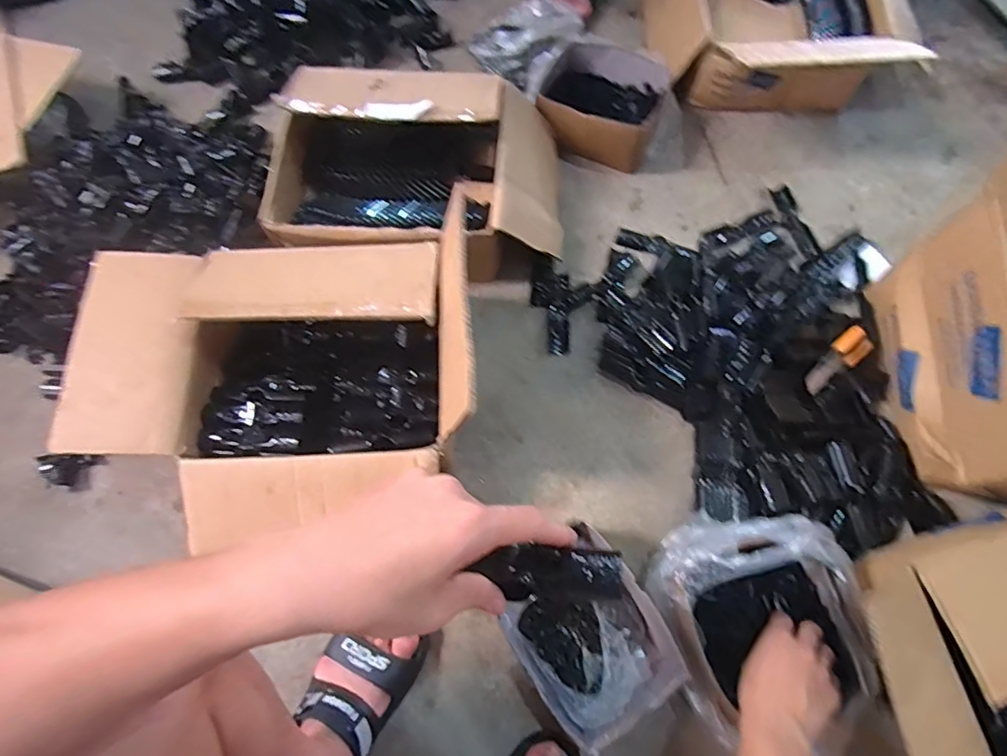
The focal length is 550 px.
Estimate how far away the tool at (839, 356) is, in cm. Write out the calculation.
Opposite edges: (806, 388), (868, 333)
True span across the line of sight ≈ 11.1 cm
Span in the image = √((868 - 806)² + (388 - 333)²) = 83 px
Distance = focal length × true span / span in the image = 550 × 11.1 / 83 = 73.6 cm
